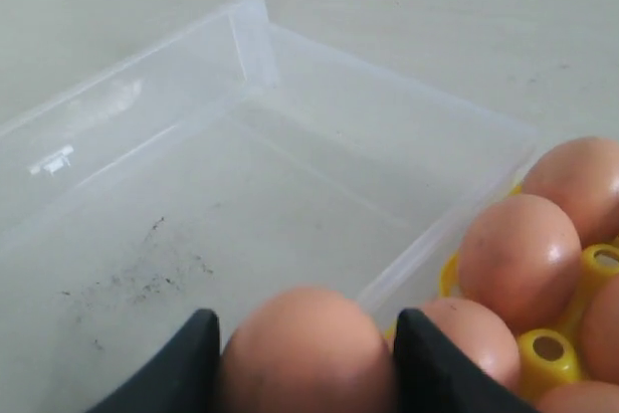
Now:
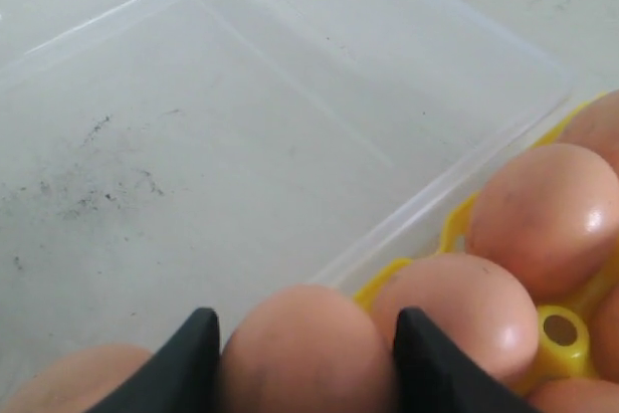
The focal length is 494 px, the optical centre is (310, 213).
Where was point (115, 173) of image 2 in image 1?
[171, 262]
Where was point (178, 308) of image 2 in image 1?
hidden
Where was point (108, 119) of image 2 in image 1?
[163, 219]
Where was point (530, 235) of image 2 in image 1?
[504, 269]
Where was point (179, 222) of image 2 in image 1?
[226, 297]
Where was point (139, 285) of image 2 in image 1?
hidden
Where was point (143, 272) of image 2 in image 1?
hidden
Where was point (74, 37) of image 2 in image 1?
[132, 157]
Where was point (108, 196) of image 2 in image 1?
[167, 280]
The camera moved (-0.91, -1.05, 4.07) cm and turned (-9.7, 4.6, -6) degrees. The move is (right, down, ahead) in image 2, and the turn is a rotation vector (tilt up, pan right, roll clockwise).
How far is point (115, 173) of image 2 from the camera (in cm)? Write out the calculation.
Match in image 1: (171, 262)
Lens distortion: small
With the camera's turn undone = (171, 262) rotated by (9.7, -4.6, 6) degrees = (127, 161)
Shift in x = 127 - 115 = 12 px
Pixels from centre = 127 - 310 = -183 px
Depth = (focal length * move right - pixels from centre * move ahead) / shift = (494 * (-0.91) - (-183) * 4.07) / 12 = (-449.54 - (-744.81)) / 12 = 295.27 / 12 = 24.6 cm
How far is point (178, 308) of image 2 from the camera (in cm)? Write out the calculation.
Match in image 1: hidden, so can't triangulate
Estimated depth ≈ 20.7 cm
